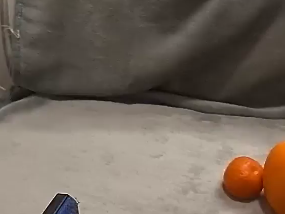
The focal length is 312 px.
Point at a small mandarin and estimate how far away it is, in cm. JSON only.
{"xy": [242, 177], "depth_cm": 28.0}
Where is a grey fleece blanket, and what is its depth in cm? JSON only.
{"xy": [102, 171], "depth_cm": 30.1}
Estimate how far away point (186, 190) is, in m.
0.293
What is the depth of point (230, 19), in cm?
35.5
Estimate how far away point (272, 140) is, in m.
0.372
